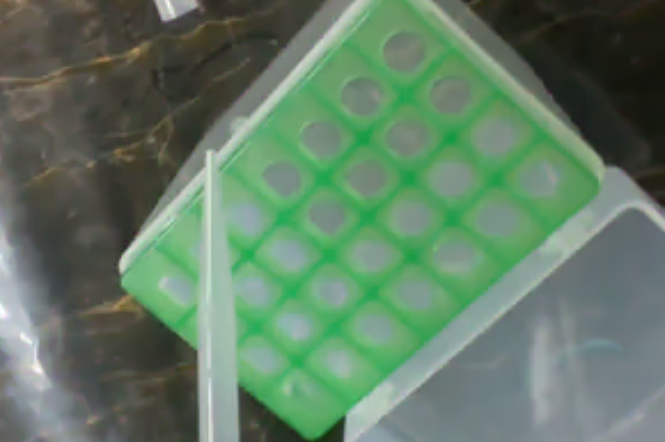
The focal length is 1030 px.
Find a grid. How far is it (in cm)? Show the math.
Pixel: (402, 184)
Endpoints: (261, 113), (454, 312)
Span in pixels = sqrt((454 - 261)^2 + (312 - 113)^2) = 277 px
Physical span: about 8.2 cm
Distance = focal length * physical span / span in pixels = 1030 * 8.2 / 277 = 30.5 cm
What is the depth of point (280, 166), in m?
0.30
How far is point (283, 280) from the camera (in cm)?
31.3
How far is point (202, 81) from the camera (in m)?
0.43
